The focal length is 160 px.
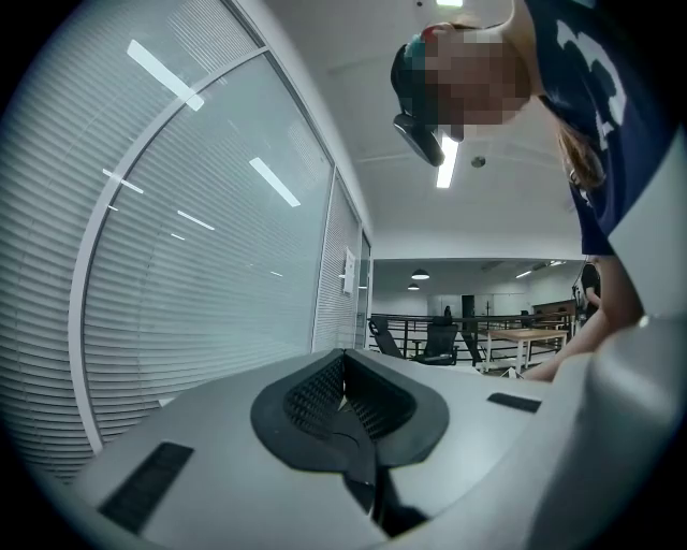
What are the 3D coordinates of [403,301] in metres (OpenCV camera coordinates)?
(2.203, 1.021, 5.680)

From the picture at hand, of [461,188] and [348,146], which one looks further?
[461,188]

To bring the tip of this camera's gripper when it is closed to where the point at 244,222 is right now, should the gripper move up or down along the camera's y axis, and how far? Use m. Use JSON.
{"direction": "up", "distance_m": 0.253}

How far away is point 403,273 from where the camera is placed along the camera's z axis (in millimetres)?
5810

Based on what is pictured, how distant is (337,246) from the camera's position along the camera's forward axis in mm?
1507

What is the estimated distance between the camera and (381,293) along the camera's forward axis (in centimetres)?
601.9

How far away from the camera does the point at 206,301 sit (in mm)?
430

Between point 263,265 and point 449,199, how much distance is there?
13.176ft

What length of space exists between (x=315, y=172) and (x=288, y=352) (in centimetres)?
121.5

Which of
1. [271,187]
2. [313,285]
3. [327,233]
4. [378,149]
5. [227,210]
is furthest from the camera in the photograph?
[378,149]

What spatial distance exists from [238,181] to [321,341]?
44.28 inches

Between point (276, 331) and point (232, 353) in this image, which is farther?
point (276, 331)

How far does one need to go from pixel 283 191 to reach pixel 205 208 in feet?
1.48

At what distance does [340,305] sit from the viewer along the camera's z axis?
1593 mm

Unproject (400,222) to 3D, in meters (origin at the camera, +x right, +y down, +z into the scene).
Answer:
(1.252, -1.091, 3.302)

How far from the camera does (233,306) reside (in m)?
0.53

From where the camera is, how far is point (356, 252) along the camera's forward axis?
85.72 inches

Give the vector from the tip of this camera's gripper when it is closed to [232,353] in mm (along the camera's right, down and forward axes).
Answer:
(-423, 250, 395)

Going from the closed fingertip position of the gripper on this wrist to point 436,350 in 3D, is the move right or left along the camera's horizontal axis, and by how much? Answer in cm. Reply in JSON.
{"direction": "right", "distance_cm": 151.3}

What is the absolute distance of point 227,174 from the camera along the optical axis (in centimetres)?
46.7

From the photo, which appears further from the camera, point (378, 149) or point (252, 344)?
point (378, 149)

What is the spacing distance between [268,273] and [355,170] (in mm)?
2158

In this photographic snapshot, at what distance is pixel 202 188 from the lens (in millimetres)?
390

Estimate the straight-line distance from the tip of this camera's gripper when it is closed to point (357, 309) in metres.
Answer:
2.25

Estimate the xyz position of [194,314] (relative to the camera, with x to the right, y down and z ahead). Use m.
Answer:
(-0.454, 0.125, 0.389)

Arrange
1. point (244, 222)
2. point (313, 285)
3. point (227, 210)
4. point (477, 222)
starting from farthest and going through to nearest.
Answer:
1. point (477, 222)
2. point (313, 285)
3. point (244, 222)
4. point (227, 210)

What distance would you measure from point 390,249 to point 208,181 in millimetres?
3181
